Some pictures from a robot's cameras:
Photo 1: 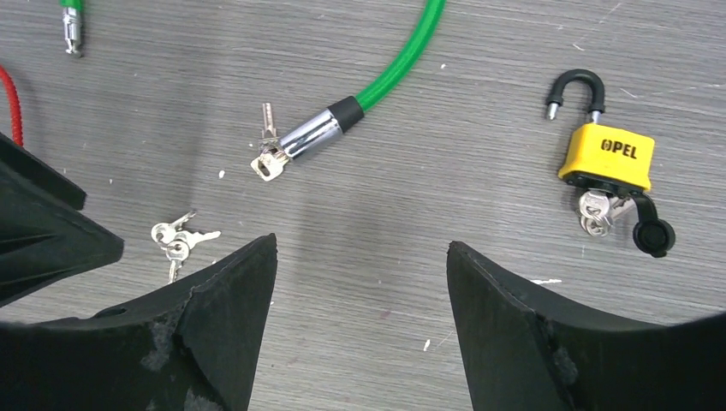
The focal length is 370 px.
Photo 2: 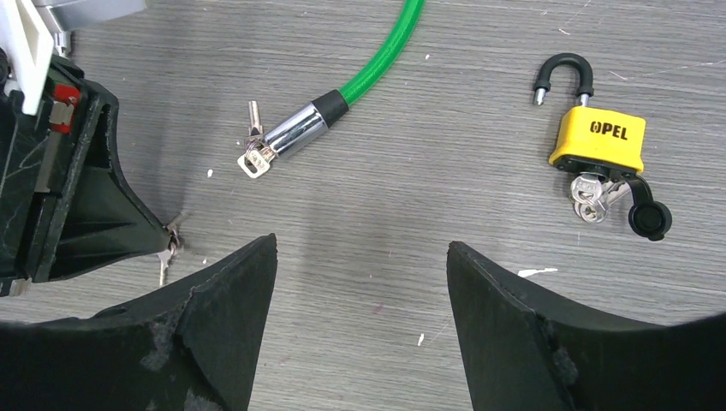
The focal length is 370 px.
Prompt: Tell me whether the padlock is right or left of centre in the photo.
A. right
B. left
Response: A

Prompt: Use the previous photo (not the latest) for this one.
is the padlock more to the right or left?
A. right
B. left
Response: A

